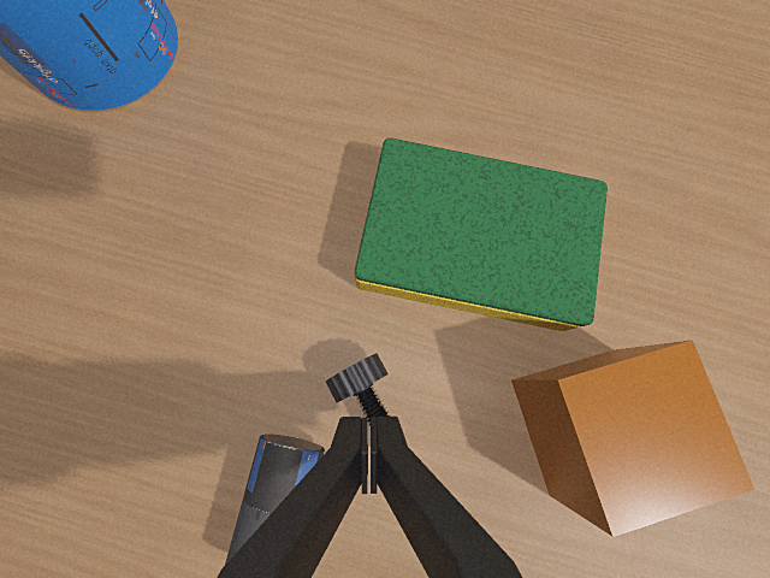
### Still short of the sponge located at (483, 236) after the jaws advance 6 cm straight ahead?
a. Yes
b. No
b. No

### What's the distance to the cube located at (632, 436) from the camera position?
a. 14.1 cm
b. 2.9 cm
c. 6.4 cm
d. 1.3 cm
a. 14.1 cm

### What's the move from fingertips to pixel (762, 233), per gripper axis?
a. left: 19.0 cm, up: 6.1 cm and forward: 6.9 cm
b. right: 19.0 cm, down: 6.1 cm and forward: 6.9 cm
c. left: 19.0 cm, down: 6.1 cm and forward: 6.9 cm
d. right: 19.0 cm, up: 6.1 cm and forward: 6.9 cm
d. right: 19.0 cm, up: 6.1 cm and forward: 6.9 cm

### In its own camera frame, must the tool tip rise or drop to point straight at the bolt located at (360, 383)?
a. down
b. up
b. up

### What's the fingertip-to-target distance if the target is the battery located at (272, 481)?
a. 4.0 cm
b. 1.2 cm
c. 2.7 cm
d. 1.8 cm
a. 4.0 cm

